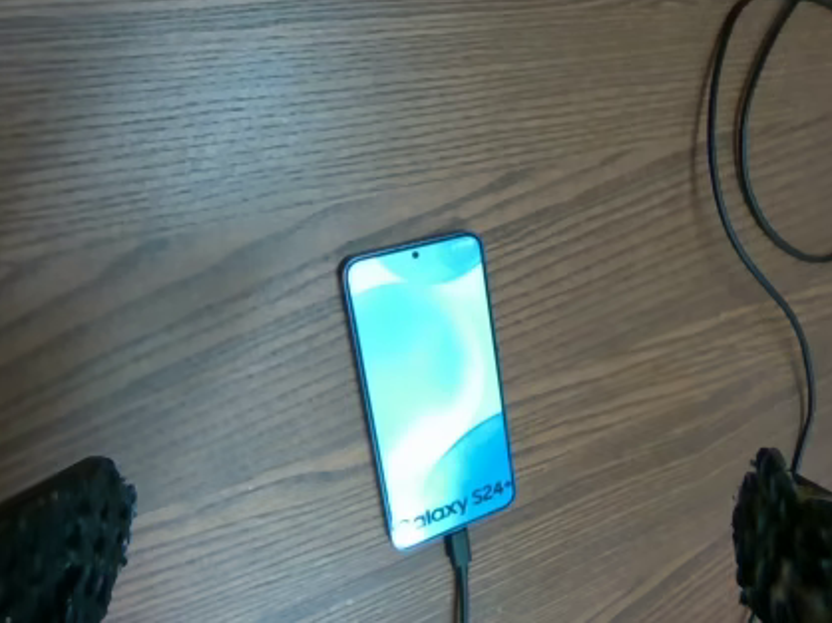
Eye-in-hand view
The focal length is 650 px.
- How far do the arm's fingertips sit from the phone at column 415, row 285 (inches)? Round it.
- 9 inches.
